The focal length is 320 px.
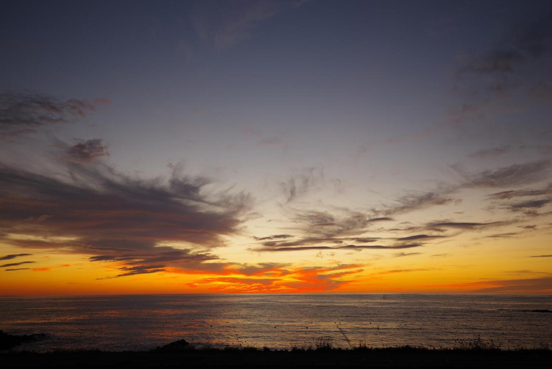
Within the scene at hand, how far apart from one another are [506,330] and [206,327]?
222 ft

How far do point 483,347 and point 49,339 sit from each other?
7011 centimetres

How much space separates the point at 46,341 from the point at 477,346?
67.8m

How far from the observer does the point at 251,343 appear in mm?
52594

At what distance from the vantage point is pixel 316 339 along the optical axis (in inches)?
2222

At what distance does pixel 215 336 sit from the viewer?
62656 millimetres

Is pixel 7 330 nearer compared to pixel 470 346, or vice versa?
pixel 470 346

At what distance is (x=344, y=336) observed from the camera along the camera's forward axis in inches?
2363

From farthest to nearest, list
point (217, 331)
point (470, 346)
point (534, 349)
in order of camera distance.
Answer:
point (217, 331) → point (470, 346) → point (534, 349)

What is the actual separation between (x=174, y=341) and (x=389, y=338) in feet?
123

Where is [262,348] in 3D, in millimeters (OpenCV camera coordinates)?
(-1935, 23136, 45812)

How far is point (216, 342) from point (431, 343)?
3534 cm

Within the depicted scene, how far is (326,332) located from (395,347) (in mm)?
32031

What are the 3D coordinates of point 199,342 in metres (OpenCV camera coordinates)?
(-12.86, 26.64, 54.50)

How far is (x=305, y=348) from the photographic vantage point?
4619cm

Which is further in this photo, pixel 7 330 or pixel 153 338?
pixel 7 330

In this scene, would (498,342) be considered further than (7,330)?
No

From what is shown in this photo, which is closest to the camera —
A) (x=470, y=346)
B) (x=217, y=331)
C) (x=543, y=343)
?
(x=470, y=346)

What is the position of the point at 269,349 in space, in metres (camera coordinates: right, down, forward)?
(-0.78, 20.64, 40.59)

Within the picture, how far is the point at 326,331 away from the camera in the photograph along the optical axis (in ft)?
218

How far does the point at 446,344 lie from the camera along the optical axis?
169ft

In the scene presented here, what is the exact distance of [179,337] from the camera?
6138cm

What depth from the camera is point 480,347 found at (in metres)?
35.1
